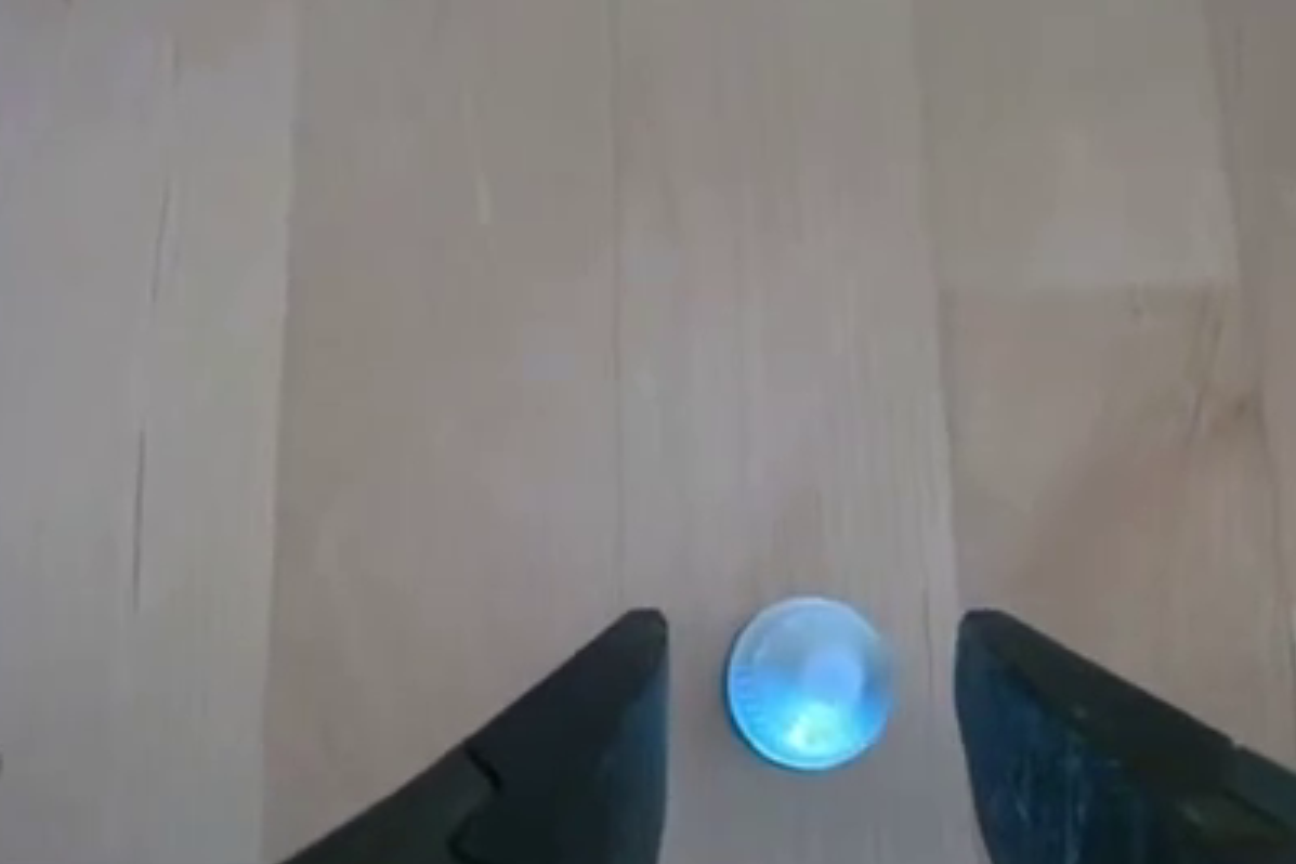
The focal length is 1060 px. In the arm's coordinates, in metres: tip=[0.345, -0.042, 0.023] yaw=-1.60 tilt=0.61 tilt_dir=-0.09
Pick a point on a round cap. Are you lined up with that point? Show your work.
Round cap: at (813, 683)
Going straight down, the gripper lands at: (799, 691)
Error right in the image ≈ 0.002 m
Error up in the image ≈ 0.001 m
Image right, in the arm's axes = (cos(yaw), sin(yaw)) = (cos(-1.60), sin(-1.60)) = (-0.029, -1.000)
Image up, in the arm's axes = (-sin(yaw), cos(yaw)) = (1.000, -0.029)
Move = error right × image right + error up × image up = 0.002 × (-0.029, -1.000) + 0.001 × (1.000, -0.029) = (0.001, -0.002) m
Target = tip + move = (0.345, -0.042) + (0.001, -0.002) = (0.346, -0.044) m
Length of the move = √(0.001² + (-0.002)²) = 0.002 m
Lined up (within 0.02 m)? 0.002 < 0.02, so yes
